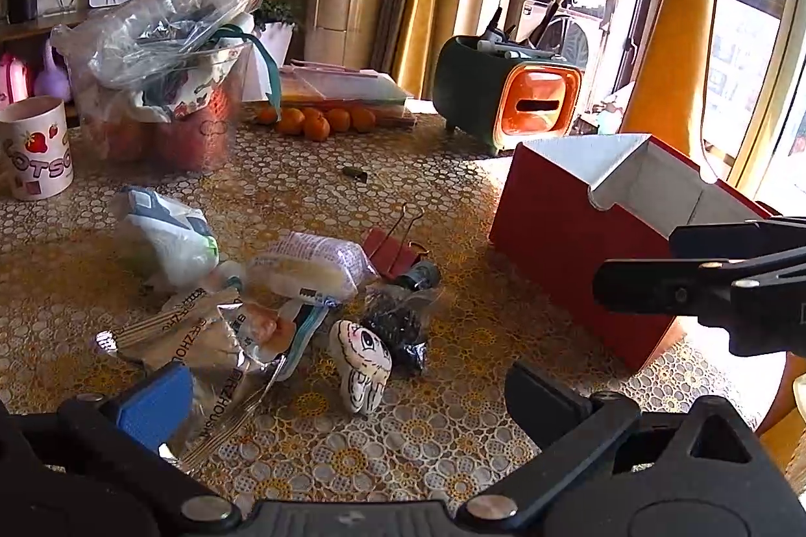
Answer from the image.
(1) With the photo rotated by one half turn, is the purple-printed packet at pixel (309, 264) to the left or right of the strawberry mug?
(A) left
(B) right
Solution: A
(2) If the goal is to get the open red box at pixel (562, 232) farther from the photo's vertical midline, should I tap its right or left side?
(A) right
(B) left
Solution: B
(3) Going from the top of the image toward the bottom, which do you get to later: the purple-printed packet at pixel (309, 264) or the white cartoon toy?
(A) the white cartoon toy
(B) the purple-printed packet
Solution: A
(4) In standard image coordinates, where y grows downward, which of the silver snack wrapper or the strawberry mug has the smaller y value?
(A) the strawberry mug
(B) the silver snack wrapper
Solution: A
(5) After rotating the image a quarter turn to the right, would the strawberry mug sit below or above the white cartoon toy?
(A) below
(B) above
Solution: B
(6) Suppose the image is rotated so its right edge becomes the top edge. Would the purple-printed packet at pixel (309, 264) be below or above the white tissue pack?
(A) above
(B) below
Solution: A
